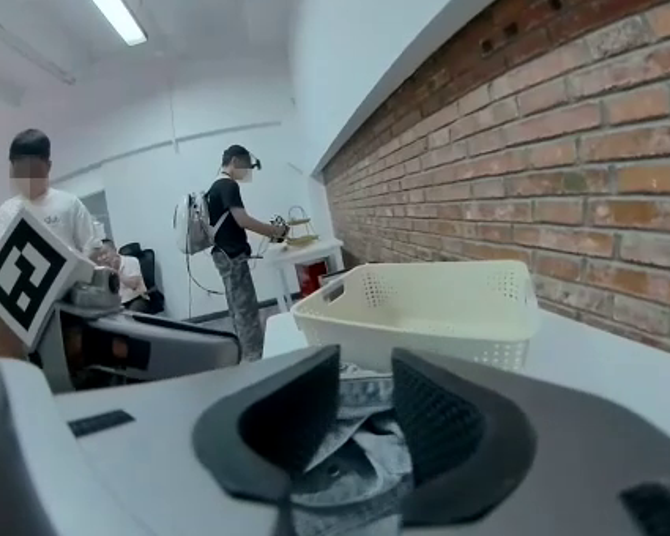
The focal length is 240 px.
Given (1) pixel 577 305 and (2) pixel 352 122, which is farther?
(2) pixel 352 122

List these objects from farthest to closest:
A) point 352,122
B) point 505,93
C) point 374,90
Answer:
point 352,122 → point 374,90 → point 505,93

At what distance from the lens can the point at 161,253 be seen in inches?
95.51

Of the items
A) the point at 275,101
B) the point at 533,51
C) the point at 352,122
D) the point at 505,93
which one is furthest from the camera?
the point at 275,101

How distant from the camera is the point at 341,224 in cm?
222.5

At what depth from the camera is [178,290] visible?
2551mm

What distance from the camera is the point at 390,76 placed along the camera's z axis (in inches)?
22.86

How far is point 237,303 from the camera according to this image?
1.652 meters

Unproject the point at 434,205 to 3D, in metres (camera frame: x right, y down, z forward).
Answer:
(0.344, -0.213, 0.756)

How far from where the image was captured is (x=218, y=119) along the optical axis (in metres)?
2.219

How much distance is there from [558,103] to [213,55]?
129.93 inches

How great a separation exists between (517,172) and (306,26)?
1.765 metres

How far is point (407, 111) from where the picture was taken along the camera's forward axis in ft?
2.388

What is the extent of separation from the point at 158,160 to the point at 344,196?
215.9cm

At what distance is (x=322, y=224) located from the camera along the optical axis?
264.6 centimetres

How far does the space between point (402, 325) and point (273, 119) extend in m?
2.674

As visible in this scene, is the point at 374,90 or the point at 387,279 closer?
the point at 387,279

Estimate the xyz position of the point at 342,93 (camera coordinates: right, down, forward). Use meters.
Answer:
(0.017, -0.800, 0.923)

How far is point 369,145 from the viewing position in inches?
44.92

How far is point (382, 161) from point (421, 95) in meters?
0.434

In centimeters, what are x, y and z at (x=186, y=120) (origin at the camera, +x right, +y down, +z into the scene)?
(-169.6, -155.6, 214.8)

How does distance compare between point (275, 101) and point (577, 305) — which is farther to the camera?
point (275, 101)

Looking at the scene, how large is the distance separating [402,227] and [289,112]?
2205mm
